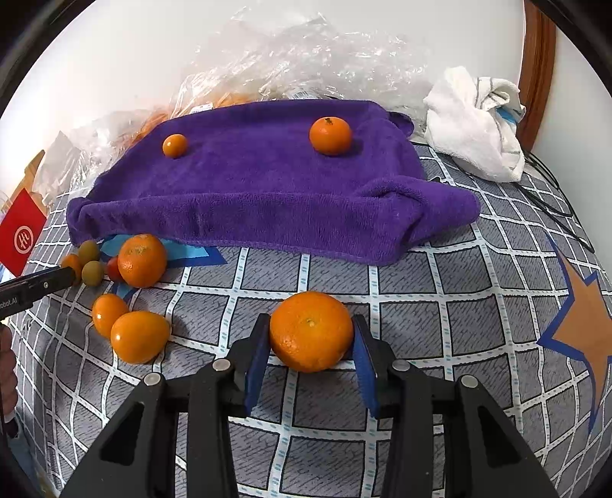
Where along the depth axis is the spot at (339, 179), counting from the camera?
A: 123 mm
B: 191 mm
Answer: B: 191 mm
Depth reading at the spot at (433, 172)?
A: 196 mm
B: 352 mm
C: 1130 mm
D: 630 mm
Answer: A: 196 mm
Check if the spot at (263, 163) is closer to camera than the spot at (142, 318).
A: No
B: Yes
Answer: A: No
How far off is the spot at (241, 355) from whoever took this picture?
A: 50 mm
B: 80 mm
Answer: B: 80 mm
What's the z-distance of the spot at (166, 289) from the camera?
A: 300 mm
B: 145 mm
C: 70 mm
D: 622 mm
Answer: B: 145 mm
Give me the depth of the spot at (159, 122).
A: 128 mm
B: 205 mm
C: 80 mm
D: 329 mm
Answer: D: 329 mm
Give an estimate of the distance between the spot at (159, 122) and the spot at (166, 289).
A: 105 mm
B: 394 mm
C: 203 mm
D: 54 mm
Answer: B: 394 mm
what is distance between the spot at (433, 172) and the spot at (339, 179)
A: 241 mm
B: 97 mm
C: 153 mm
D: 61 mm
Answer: B: 97 mm
